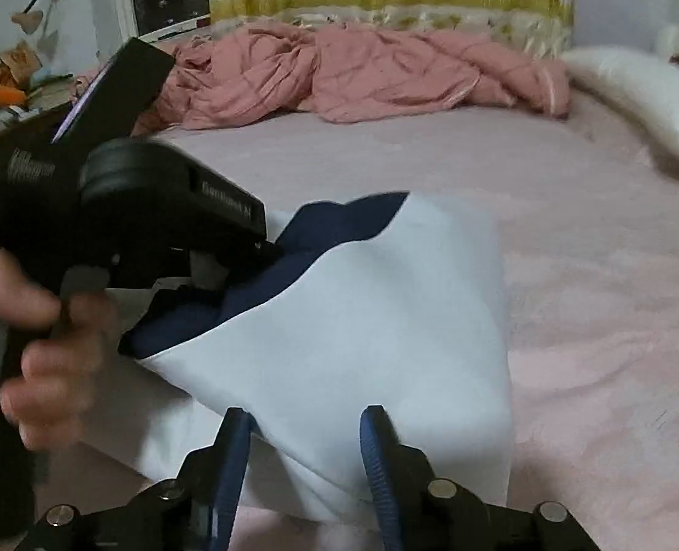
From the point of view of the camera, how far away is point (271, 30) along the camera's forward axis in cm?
94.2

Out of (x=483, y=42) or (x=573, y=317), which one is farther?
(x=483, y=42)

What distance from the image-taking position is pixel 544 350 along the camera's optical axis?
0.633ft

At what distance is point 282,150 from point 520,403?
56.1cm

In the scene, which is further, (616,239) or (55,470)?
(616,239)

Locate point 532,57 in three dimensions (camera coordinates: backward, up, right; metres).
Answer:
(-0.881, 0.661, 0.582)

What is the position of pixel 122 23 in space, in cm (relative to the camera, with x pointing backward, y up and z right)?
(-126.9, 124.3, -96.1)

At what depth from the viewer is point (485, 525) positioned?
0.196ft

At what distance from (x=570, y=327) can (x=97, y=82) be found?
0.278 m

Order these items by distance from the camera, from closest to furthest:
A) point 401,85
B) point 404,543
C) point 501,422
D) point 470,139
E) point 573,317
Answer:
point 404,543
point 501,422
point 573,317
point 470,139
point 401,85

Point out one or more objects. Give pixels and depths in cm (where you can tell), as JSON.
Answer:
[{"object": "white pillow", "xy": [673, 110]}, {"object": "crumpled pink blanket", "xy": [354, 73], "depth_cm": 89.4}, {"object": "bed", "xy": [643, 306]}]

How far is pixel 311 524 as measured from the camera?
121mm

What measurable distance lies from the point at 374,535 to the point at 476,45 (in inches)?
44.83

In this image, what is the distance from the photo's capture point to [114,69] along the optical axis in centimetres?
11.3

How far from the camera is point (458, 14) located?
94.1 cm

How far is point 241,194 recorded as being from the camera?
0.456 ft

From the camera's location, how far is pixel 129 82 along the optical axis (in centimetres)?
12.0

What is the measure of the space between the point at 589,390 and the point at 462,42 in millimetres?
1051
